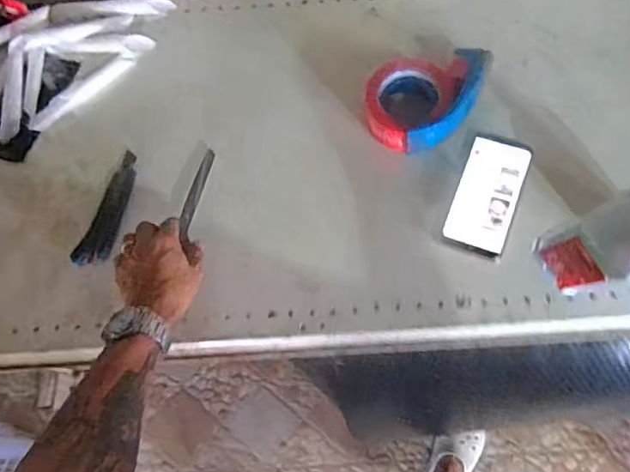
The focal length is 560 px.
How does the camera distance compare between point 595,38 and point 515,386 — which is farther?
point 515,386

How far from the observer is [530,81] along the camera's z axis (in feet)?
2.49

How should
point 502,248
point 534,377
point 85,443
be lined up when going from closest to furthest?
point 85,443
point 502,248
point 534,377

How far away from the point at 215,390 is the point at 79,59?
2.512ft

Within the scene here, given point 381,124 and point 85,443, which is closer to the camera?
point 85,443

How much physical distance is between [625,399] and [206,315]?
0.98 metres

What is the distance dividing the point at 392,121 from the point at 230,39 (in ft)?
0.93

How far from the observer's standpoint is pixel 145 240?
2.013 ft

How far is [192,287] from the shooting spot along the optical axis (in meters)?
0.60

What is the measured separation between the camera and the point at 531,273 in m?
0.64

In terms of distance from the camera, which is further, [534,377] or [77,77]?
[534,377]

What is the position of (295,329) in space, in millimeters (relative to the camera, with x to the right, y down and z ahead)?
(-22, 109, 654)

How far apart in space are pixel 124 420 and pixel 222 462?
87.4 centimetres

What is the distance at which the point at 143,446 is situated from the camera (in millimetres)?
1223

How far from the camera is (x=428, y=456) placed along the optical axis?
1.25 meters

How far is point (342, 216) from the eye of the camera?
692mm

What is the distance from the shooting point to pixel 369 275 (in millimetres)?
666

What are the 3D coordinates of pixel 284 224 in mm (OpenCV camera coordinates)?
(-37, -14, 700)

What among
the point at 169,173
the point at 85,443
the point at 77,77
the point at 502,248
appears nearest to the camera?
the point at 85,443

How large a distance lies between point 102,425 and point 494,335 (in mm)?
420

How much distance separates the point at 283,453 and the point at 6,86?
3.015ft

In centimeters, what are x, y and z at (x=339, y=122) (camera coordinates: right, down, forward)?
(3.3, -15.0, 73.9)

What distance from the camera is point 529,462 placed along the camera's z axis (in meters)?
1.23
